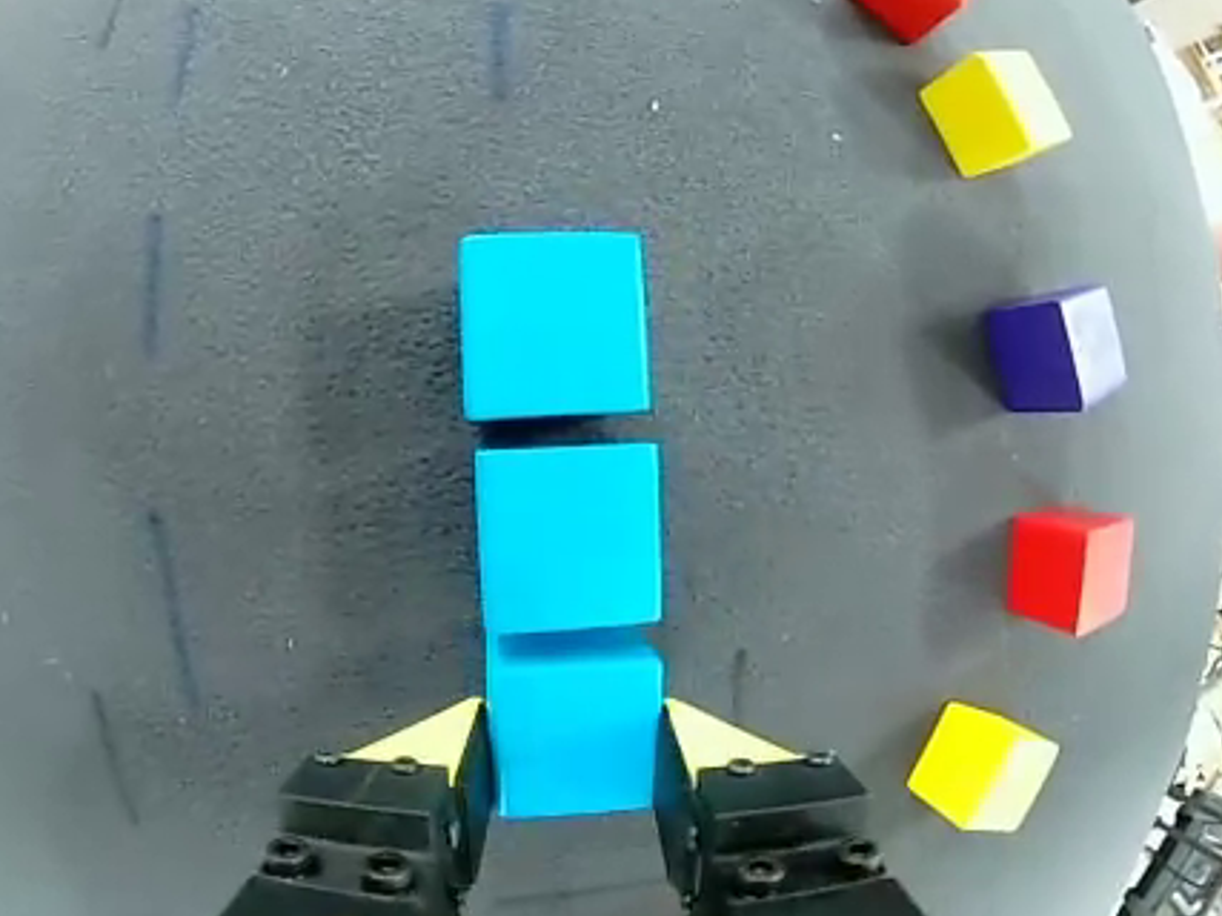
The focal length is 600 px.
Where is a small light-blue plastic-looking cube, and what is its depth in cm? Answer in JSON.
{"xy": [553, 301], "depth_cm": 9.3}
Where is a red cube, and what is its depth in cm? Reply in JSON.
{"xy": [1068, 559], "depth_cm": 12.1}
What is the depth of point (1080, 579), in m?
0.117
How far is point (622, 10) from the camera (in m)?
0.119
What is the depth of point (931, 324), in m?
0.136
